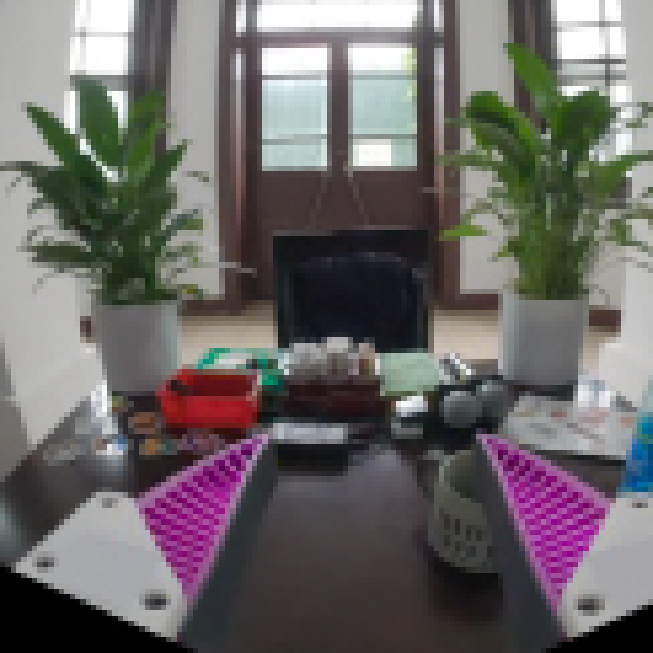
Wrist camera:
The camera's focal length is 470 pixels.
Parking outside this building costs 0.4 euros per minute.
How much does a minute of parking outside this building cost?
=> A minute of parking costs 0.4 euros.
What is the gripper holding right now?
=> The gripper isn't holding anything; its jaws are open and empty.
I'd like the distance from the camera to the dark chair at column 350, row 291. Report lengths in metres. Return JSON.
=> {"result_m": 1.19}
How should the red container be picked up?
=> Grip it by the sides and keep it level.
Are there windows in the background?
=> Yes, there are glass panes in the door and windows at the back.
